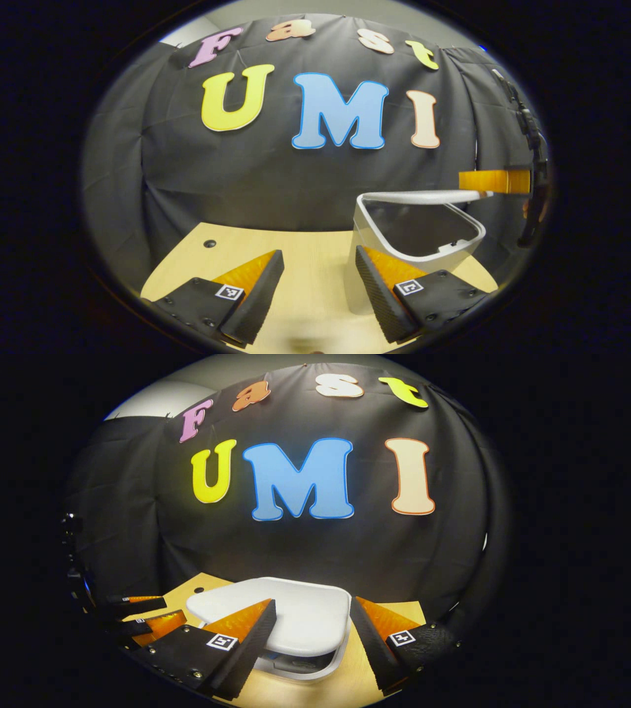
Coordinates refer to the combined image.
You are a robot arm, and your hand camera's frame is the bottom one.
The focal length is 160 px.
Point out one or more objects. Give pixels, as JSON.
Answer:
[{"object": "lid", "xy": [296, 614]}]

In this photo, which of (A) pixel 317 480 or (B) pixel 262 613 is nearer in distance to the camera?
(B) pixel 262 613

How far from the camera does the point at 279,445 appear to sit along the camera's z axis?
1.629 feet

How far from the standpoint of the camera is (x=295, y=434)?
47.7 cm

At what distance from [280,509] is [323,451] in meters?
0.284

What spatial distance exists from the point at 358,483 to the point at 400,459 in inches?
7.95

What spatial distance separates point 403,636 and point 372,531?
52.9 cm

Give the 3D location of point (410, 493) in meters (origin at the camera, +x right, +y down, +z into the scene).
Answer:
(0.361, -0.172, 0.491)

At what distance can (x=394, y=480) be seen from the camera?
485mm

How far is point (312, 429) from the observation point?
0.462 m

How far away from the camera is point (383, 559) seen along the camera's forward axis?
1.962 feet

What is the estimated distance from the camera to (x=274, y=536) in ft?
2.026

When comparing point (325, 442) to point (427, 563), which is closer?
point (325, 442)

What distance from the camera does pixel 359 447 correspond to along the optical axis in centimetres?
45.8

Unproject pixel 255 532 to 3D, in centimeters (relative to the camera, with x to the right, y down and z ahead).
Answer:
(-23.9, -1.0, 62.8)

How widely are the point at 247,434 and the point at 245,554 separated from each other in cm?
60.8

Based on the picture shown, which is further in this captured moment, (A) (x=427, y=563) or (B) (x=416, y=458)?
(A) (x=427, y=563)

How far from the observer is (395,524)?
54.2 centimetres
